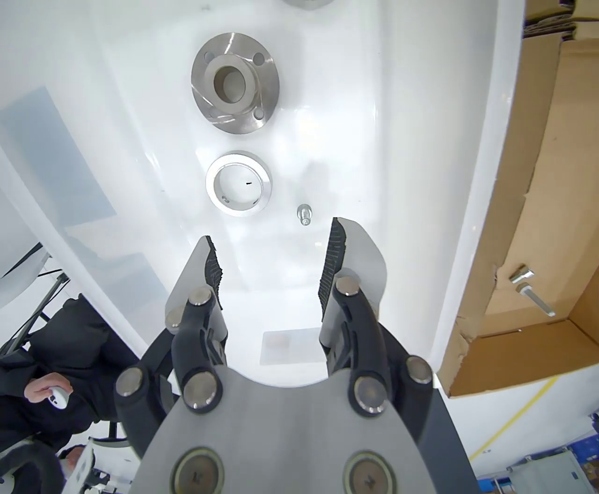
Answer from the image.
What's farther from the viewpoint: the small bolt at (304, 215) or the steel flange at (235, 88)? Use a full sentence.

In this photo, of the small bolt at (304, 215) and the steel flange at (235, 88), the more distant one is the small bolt.

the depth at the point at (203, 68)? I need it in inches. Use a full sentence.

The camera's distance to the point at (203, 68) comes out to 5 inches.

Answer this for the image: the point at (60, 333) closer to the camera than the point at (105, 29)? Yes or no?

no

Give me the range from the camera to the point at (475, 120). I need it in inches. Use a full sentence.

The depth of the point at (475, 120) is 5 inches.

